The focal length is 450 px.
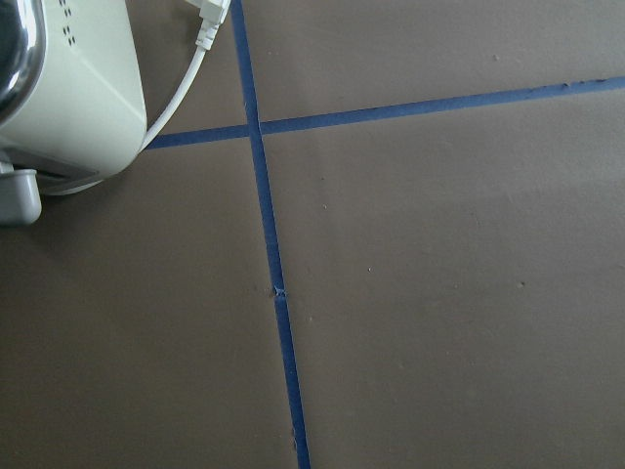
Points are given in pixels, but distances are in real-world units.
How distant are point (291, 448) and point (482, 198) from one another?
0.261 m

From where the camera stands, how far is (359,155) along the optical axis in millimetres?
369

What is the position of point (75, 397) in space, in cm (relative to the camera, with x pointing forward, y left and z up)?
(35.7, 18.7, -12.6)

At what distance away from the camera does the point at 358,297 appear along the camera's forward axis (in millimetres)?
374

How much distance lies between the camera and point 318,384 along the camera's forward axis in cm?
37.4

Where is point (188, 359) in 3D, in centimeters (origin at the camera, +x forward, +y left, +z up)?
(36.4, 9.9, -9.8)

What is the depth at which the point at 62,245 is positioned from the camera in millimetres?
352

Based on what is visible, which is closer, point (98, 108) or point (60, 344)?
point (98, 108)

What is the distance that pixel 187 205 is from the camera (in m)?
0.359

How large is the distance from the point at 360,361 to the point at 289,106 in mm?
216

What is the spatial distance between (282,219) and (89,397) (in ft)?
0.681

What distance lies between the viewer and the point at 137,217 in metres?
0.356

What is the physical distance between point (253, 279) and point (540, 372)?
257mm

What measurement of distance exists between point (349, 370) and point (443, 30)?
11.39 inches

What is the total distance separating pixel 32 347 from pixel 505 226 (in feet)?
1.289

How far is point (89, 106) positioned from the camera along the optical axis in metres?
0.234

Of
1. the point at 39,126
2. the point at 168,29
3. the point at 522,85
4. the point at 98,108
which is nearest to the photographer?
the point at 39,126

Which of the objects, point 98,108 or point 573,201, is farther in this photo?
point 573,201

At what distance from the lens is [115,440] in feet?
1.184

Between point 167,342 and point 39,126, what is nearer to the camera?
point 39,126

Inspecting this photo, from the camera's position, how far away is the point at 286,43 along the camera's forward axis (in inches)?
14.21

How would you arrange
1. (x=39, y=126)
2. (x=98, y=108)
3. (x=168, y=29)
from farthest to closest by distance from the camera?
(x=168, y=29) > (x=98, y=108) > (x=39, y=126)

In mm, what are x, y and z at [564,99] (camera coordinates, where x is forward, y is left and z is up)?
(381, -212, 116)
